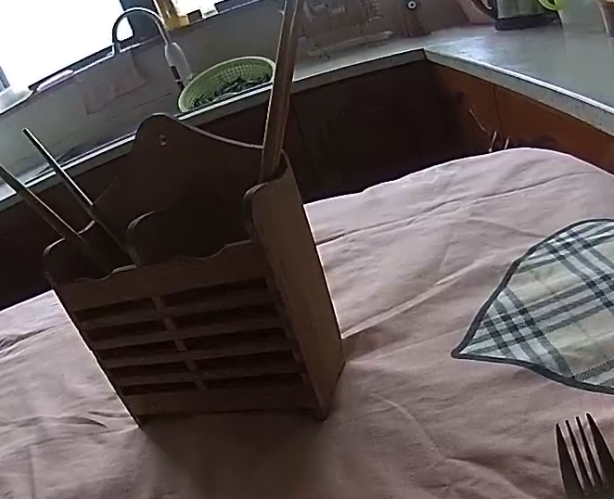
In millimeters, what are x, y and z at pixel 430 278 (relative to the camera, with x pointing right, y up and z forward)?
(88, -19, 403)

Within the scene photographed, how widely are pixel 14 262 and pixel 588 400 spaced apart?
1.70 m

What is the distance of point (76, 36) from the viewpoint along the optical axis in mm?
1981

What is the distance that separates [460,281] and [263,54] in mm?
1735

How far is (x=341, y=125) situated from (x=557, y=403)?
1337 mm

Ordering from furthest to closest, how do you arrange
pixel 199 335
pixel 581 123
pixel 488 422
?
1. pixel 581 123
2. pixel 199 335
3. pixel 488 422

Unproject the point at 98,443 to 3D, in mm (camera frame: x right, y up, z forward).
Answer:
(-138, -125, 343)

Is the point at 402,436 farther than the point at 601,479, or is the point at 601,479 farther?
the point at 402,436

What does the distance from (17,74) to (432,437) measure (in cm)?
225.1

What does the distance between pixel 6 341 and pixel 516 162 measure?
57.7 cm

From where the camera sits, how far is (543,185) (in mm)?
496

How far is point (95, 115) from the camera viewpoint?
6.479 ft

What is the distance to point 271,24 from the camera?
1907mm

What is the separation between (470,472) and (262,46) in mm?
1886

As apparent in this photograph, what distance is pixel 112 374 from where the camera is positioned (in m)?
0.34

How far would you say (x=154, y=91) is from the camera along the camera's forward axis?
196.2 centimetres

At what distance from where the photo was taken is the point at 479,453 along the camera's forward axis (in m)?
0.25

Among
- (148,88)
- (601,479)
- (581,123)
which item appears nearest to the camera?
(601,479)

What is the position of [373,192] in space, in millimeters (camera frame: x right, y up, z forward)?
(72, 63, 617)

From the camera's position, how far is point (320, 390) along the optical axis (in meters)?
0.31

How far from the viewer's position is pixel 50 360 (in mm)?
475

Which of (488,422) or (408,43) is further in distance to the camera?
(408,43)

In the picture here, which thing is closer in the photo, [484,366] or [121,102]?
[484,366]
